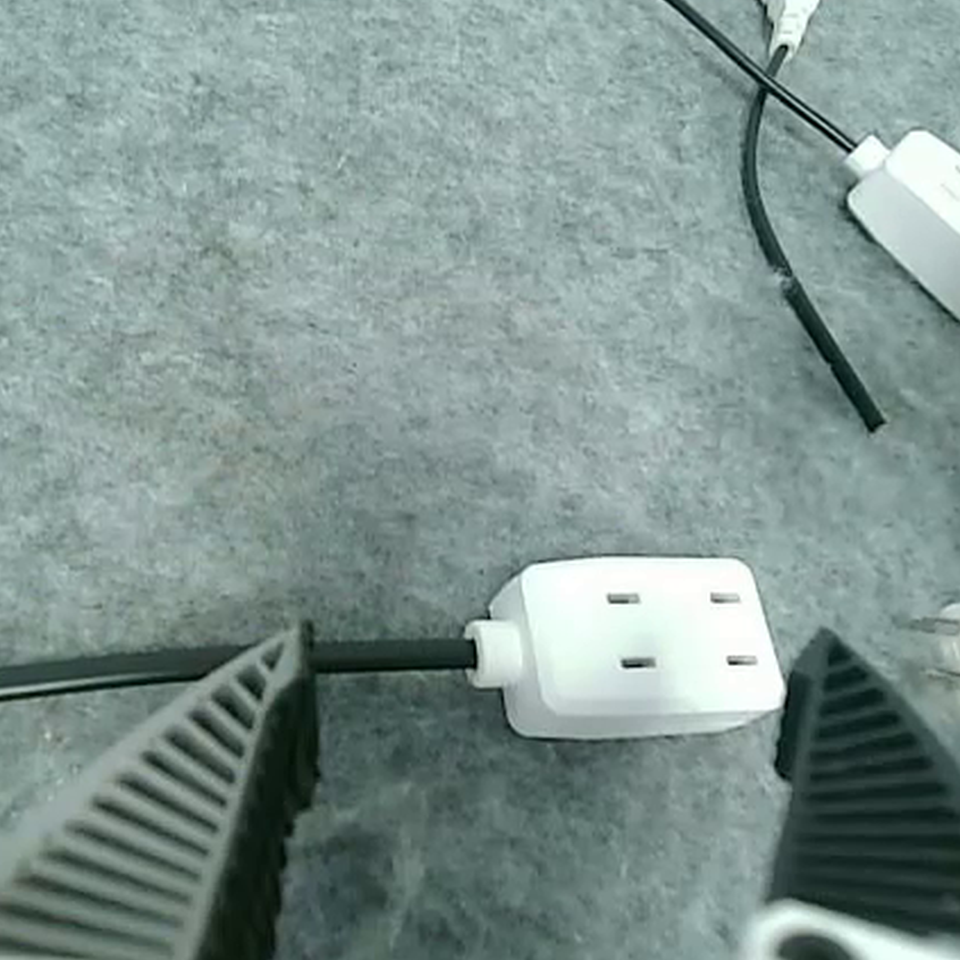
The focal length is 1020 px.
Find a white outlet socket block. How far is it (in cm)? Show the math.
Position in the image: (598, 645)
Opposite edges: (480, 653), (771, 641)
Size in the image = √((771 − 480)² + (653 − 641)²) = 291 px
Actual size ≈ 5.5 cm
Distance from the camera = focal length × actual size ÷ size in the image = 1020 × 5.5 ÷ 291 = 19.3 cm
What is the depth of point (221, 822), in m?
0.089
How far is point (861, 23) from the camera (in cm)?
33.8
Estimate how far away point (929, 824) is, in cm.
9.4
